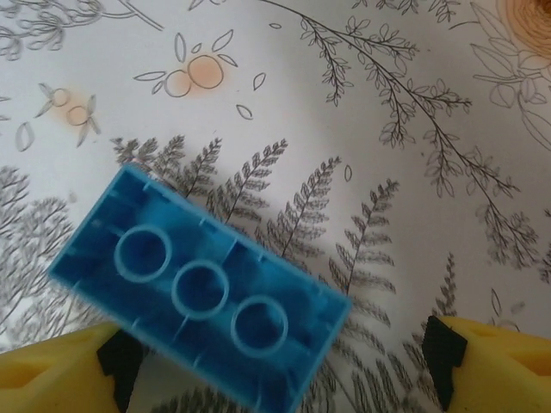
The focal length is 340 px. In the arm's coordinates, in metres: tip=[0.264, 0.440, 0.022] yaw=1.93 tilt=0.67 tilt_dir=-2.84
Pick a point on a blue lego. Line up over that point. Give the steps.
Blue lego: pixel (202, 292)
Where the gripper would land: (282, 334)
Offset right in the image ≈ -0.020 m
Offset up in the image ≈ 0.012 m
Image right, in the arm's axes = (cos(yaw), sin(yaw)) = (cos(1.93), sin(1.93)) = (-0.352, 0.936)
Image up, in the arm's axes = (-sin(yaw), cos(yaw)) = (-0.936, -0.352)
Move = offset right × image right + offset up × image up = -0.020 × (-0.352, 0.936) + 0.012 × (-0.936, -0.352) = (-0.004, -0.023) m
New position = tip + move = (0.264, 0.440) + (-0.004, -0.023) = (0.260, 0.417) m
Distance to move = √((-0.004)² + (-0.023)²) = 0.023 m
Lined up before the move (within 0.02 m)? 0.023 ≥ 0.02, so no
